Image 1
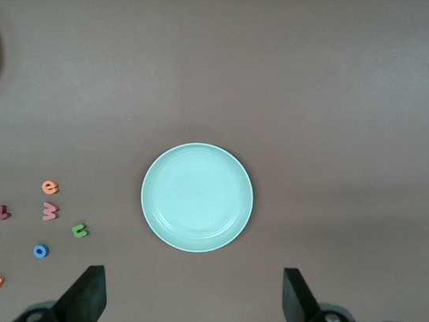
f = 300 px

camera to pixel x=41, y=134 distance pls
The distance from the camera to pixel x=41, y=134 is 56 centimetres.
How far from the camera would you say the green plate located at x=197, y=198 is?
The green plate located at x=197, y=198 lies at roughly 55 centimetres from the camera.
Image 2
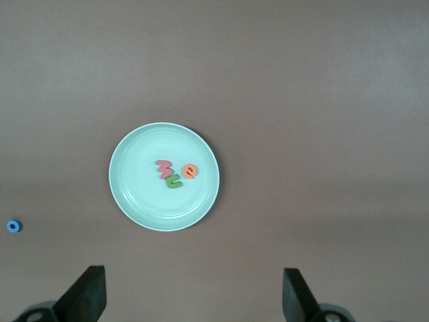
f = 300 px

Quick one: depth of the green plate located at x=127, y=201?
The distance from the camera to the green plate located at x=127, y=201 comes out to 56 centimetres.
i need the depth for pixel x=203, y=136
Pixel x=203, y=136 sits 55 centimetres from the camera.
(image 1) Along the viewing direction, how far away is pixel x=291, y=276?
Pixel x=291, y=276 appears at a camera distance of 14 centimetres.
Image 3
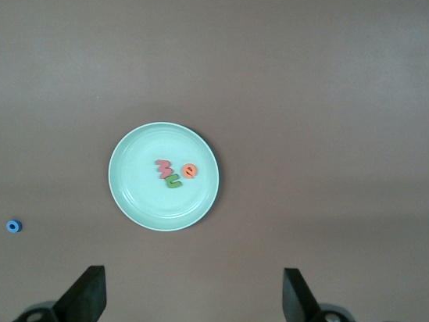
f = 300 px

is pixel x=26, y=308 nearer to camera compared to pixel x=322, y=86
No.
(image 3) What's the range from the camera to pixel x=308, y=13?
From where the picture was taken, pixel x=308, y=13 is about 50 centimetres away.
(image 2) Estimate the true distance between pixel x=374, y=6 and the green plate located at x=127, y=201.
The estimated distance from the green plate located at x=127, y=201 to pixel x=374, y=6 is 55 centimetres.
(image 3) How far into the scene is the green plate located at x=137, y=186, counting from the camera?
Seen from the camera, the green plate located at x=137, y=186 lies at a depth of 56 centimetres.
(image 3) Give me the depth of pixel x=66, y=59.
Pixel x=66, y=59 appears at a camera distance of 54 centimetres.
